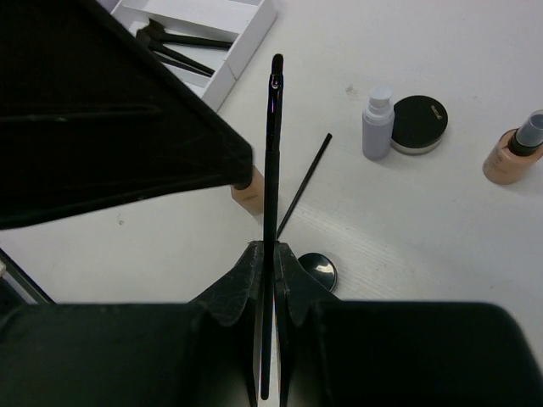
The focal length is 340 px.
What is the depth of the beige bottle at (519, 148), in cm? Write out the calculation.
Real size ≈ 3.5 cm
Endpoints: (504, 133), (534, 163)
Size in the image = √((534 - 504)² + (163 - 133)²) = 42 px
Depth = focal length · real size / size in the image = 340 · 3.5 / 42 = 28.3 cm
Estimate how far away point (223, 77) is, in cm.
45.5
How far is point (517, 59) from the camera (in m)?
0.376
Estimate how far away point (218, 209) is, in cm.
42.2
